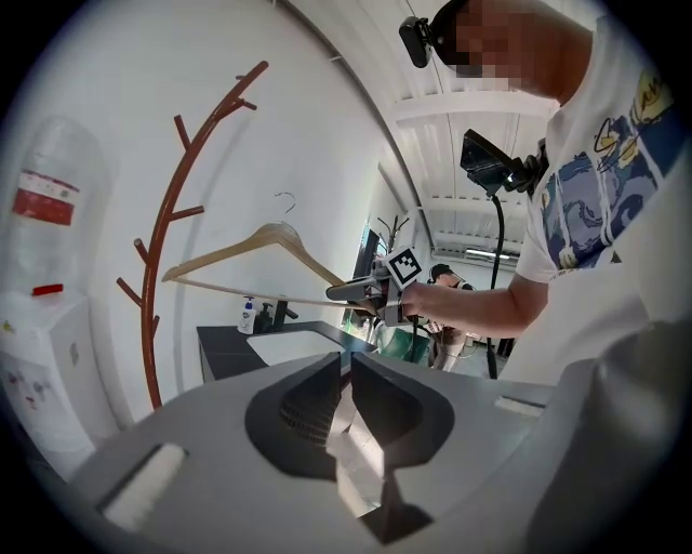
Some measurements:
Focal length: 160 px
Question: Please tell me the depth of pixel (x=415, y=263) as seen from the camera. I need it in metres. No need to be exact. Digits only.
Answer: 0.3

Question: Please tell me the depth of pixel (x=297, y=150) as seen from the camera. I need it in metres. No need to be exact. Digits only.
Answer: 0.8

Question: Please tell me the depth of pixel (x=450, y=253) as seen from the camera. I need it in metres. No need to be exact. Digits only.
Answer: 4.5

Question: Please tell me the depth of pixel (x=475, y=248) as seen from the camera. I need it in metres. No need to be exact. Digits only.
Answer: 3.9

Question: Please tell me the depth of pixel (x=478, y=190) as seen from the camera. I need it in metres. No need to be exact. Digits only.
Answer: 2.0

